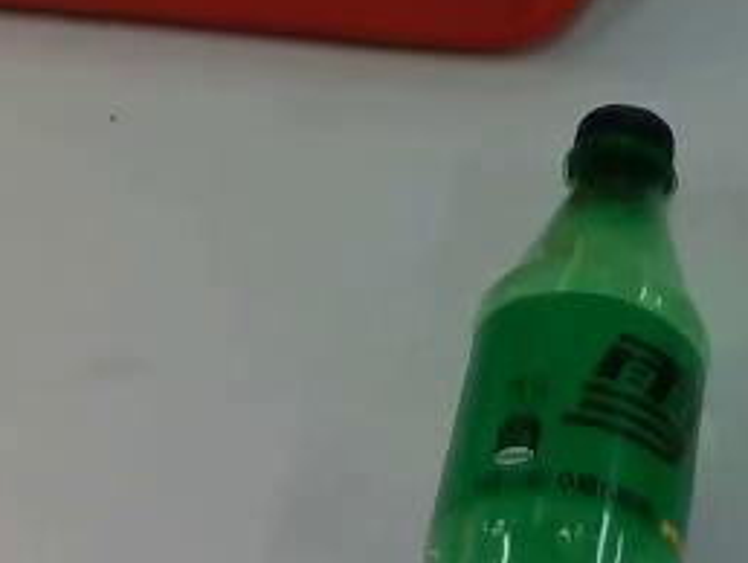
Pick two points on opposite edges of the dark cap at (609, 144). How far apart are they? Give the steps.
Physical size ≈ 2.7 cm
Edges: (575, 140), (673, 152)
Size in pixels = √((673 − 575)² + (152 − 140)²) = 99 px
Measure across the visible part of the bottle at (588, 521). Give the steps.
Physical size ≈ 5.8 cm
Edges: (435, 505), (686, 532)
Size in pixels = √((686 − 435)² + (532 − 505)²) = 252 px
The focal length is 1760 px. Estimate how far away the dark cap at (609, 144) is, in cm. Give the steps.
Distance = focal length × physical size / size in pixels = 1760 × 2.7 / 99 = 48.0 cm
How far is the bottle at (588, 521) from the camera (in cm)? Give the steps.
Distance = focal length × physical size / size in pixels = 1760 × 5.8 / 252 = 40.5 cm
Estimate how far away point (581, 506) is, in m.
0.39
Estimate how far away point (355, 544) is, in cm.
45.3
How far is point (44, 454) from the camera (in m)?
0.47
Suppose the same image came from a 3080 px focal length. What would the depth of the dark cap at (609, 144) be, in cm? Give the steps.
Distance = focal length × physical size / size in pixels = 3080 × 2.7 / 99 = 84.0 cm
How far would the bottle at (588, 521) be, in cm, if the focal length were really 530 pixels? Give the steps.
Distance = focal length × physical size / size in pixels = 530 × 5.8 / 252 = 12.2 cm
